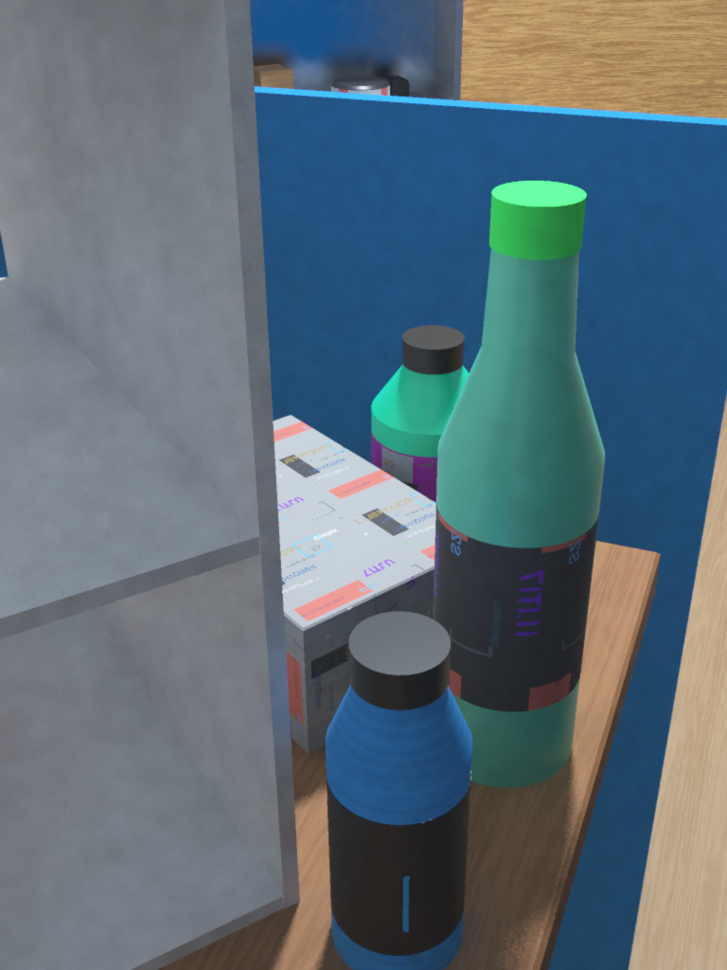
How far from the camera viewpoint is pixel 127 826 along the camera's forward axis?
42.2 centimetres

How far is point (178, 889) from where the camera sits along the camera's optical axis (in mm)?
397

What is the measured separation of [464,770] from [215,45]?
0.701ft

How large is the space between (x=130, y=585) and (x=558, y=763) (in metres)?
0.224

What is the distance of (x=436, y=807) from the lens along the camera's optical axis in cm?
33.3

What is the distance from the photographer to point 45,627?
1.739 ft

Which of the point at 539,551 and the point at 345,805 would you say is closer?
the point at 345,805

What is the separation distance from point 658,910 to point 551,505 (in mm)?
1227

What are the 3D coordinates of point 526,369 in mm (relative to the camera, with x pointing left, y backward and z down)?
(-54, -370, -38)

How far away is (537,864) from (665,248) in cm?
50.8

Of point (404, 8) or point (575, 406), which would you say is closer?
point (575, 406)

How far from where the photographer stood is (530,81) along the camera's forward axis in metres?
3.745

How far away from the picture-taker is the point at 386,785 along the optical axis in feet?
1.070

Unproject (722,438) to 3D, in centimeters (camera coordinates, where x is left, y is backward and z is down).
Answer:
(-82.6, -255.8, -10.8)

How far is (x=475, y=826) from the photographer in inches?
16.89

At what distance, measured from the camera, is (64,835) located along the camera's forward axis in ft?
1.375

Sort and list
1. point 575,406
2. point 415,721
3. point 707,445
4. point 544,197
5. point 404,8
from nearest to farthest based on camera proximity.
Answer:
point 415,721
point 544,197
point 575,406
point 707,445
point 404,8

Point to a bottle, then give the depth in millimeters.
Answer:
(521, 497), 379 millimeters
